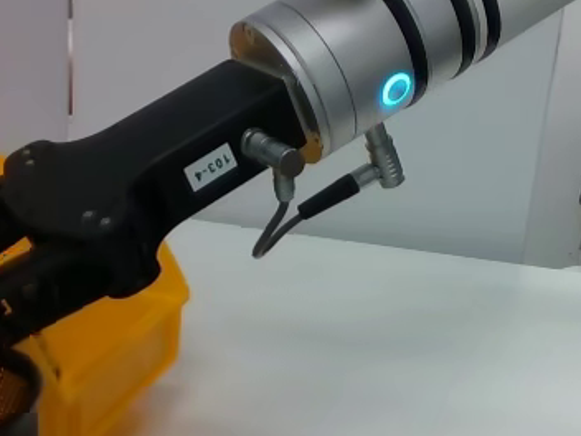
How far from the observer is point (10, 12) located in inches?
30.54

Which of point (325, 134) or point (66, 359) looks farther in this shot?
point (66, 359)

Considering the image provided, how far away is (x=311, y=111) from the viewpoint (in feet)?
1.159

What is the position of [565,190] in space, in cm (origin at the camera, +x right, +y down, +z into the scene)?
(72.1, -7.2, 262.1)

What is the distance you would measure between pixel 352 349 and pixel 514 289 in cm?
18.5

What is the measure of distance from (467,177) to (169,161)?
540 millimetres

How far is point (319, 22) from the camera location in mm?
359

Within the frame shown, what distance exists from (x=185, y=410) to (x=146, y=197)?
0.232 metres

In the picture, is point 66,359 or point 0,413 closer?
point 0,413

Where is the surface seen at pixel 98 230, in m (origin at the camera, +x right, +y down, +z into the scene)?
(-0.061, 0.004, 0.325)

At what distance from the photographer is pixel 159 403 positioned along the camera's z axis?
0.547 meters

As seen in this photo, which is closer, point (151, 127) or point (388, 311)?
point (151, 127)

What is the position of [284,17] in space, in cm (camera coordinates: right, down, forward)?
(-0.2, -7.1, 36.0)

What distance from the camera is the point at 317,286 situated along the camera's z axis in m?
0.741

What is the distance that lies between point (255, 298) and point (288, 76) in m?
0.375

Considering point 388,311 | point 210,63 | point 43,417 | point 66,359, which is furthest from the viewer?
point 210,63

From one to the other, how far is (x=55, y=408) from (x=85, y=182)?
0.410 feet

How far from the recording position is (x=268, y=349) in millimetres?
627

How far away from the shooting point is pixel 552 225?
2.661 metres

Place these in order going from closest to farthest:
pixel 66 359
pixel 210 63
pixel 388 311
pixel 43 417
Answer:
pixel 43 417 < pixel 66 359 < pixel 388 311 < pixel 210 63

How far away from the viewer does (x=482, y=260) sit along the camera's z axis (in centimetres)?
86.4

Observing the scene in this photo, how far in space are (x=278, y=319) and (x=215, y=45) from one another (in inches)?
11.09

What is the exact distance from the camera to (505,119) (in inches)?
32.44
